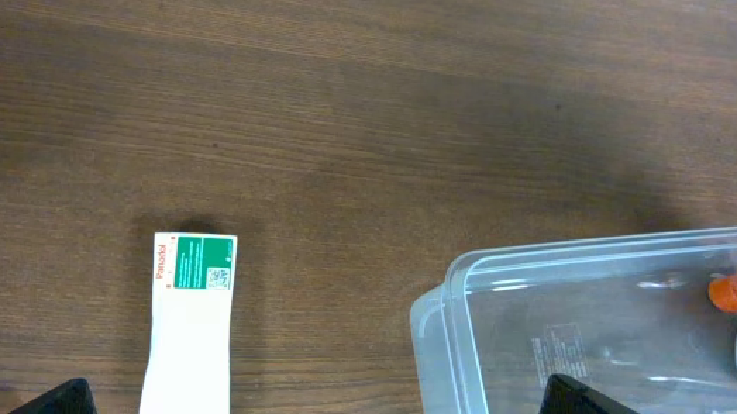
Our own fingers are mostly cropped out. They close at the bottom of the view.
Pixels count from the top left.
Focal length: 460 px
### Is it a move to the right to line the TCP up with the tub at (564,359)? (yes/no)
yes

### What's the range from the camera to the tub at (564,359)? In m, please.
0.334

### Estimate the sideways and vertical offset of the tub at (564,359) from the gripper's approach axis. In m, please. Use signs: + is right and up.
0.178, -0.154

